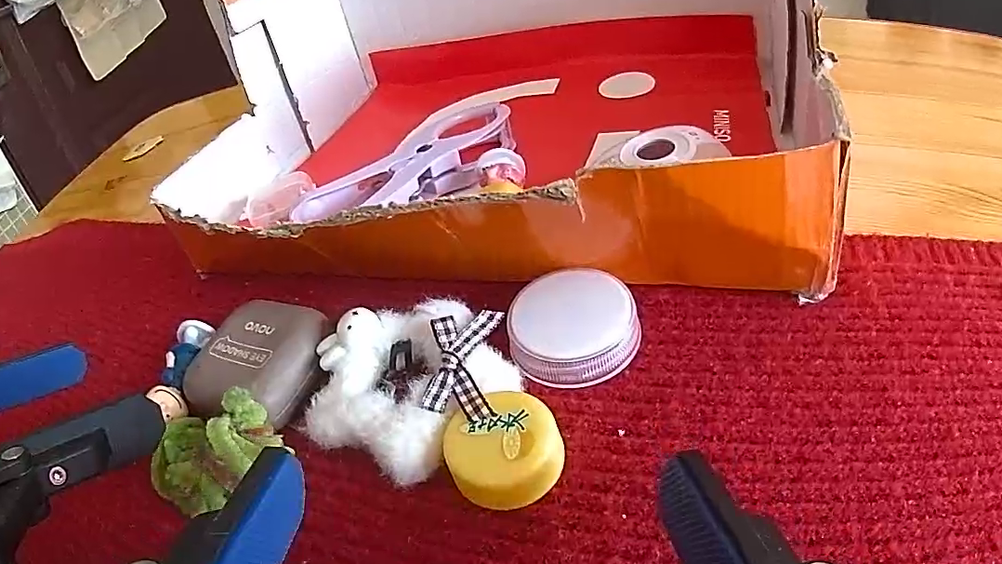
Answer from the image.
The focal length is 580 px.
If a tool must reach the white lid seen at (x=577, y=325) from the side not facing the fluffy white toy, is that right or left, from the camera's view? right
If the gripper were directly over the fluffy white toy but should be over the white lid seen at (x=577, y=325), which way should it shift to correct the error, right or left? right
